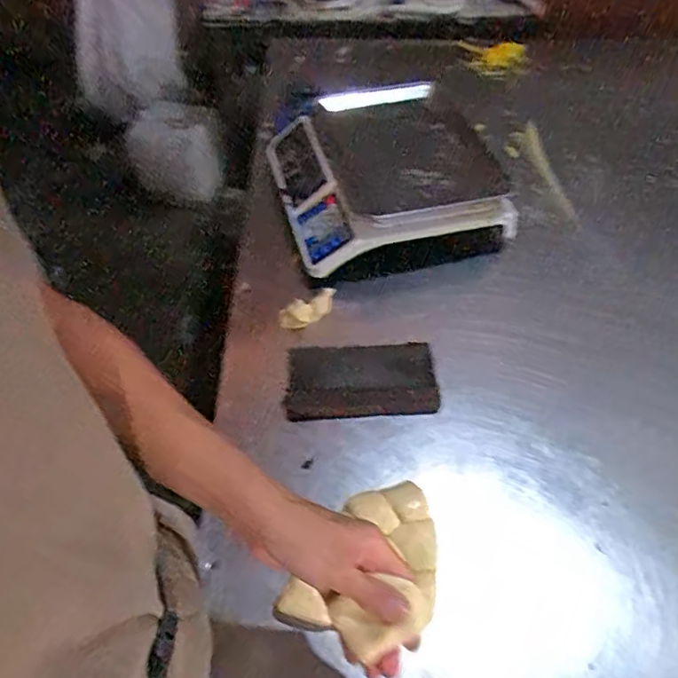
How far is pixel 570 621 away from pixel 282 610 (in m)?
0.296

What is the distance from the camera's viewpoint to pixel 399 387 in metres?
0.753

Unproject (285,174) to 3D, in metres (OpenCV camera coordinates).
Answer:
(-0.088, -0.270, 0.925)

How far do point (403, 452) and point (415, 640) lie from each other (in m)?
0.297

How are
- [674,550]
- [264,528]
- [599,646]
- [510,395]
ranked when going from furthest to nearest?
[510,395]
[674,550]
[599,646]
[264,528]

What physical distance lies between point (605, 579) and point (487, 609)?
0.131 meters

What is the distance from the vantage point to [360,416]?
0.722m

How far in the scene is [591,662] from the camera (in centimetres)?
55.5

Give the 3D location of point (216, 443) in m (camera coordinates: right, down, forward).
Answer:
(-0.094, 0.080, 0.432)

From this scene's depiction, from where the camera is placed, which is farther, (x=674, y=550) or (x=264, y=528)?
(x=674, y=550)

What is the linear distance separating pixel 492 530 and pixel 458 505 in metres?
0.045

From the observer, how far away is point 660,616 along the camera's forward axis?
0.585 meters

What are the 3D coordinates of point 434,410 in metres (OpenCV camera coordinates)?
(0.124, 0.093, 0.735)

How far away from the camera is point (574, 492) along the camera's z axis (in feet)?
2.183

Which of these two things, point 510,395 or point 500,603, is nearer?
point 500,603

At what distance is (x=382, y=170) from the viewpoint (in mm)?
870

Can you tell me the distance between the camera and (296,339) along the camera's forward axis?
2.577 feet

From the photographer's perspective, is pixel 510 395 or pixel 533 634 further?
pixel 510 395

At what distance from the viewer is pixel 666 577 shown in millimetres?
608

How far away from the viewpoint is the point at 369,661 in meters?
0.411

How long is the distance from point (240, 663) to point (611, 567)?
40.3 cm

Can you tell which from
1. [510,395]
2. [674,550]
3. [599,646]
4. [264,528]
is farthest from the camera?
[510,395]

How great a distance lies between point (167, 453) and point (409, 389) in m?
0.389
